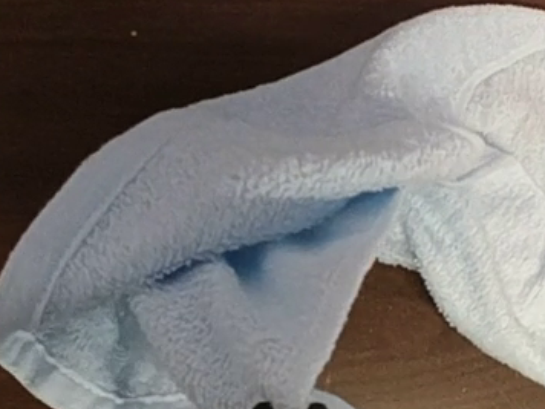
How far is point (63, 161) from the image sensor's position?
23.6cm

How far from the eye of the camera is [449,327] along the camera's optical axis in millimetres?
254

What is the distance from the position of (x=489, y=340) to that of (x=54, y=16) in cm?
28.0

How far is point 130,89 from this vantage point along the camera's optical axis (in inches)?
9.58

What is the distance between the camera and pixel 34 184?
9.16 inches

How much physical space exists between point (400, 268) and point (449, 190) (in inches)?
1.83

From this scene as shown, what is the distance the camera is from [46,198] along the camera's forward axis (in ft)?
0.765

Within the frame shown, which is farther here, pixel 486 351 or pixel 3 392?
pixel 486 351

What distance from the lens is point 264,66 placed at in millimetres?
253

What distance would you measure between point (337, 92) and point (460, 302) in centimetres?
11.7

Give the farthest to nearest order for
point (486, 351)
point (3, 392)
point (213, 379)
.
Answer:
point (486, 351), point (3, 392), point (213, 379)

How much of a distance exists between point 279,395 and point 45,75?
0.211m

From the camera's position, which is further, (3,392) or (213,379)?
(3,392)

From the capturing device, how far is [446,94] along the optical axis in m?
0.251

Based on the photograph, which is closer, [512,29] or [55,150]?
[55,150]

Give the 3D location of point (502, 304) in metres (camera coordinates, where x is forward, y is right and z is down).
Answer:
(0.243, 0.117, 0.053)

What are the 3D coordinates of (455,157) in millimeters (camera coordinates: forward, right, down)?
(242, 90, -23)

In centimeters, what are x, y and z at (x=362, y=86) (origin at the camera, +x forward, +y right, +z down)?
(23.3, 4.2, -5.5)

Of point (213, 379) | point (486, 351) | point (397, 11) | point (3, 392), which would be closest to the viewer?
point (213, 379)

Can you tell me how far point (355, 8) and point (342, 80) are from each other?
0.057 m

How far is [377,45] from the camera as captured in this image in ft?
0.793

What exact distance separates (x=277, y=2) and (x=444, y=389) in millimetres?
224

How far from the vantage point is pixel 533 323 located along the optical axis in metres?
0.252
